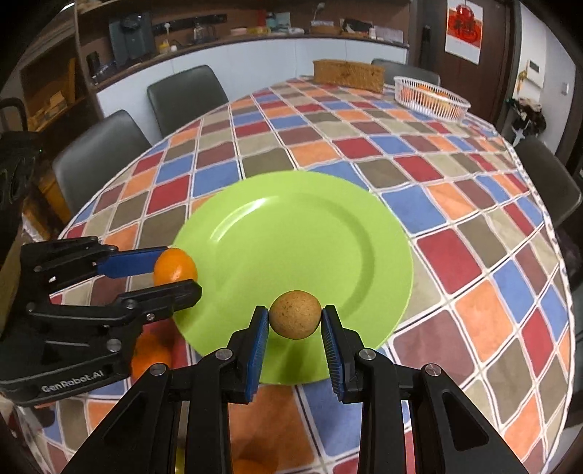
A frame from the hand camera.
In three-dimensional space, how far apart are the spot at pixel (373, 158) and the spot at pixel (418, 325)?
256 mm
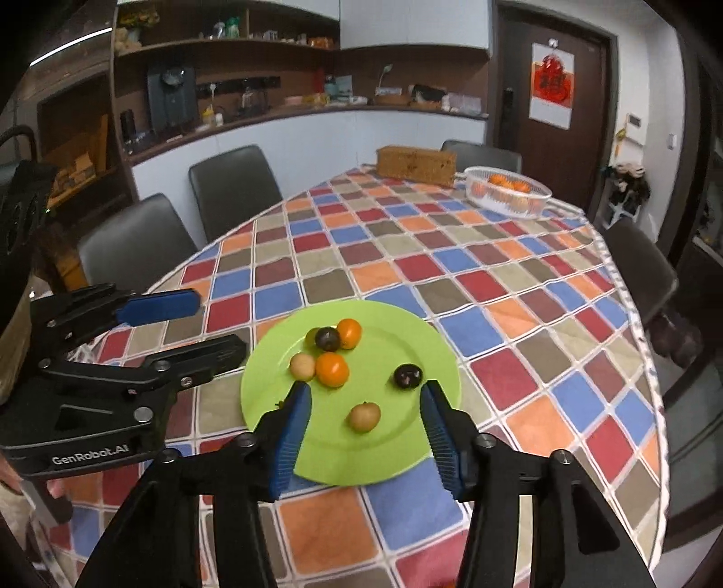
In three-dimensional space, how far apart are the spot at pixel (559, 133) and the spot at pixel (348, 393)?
2364 mm
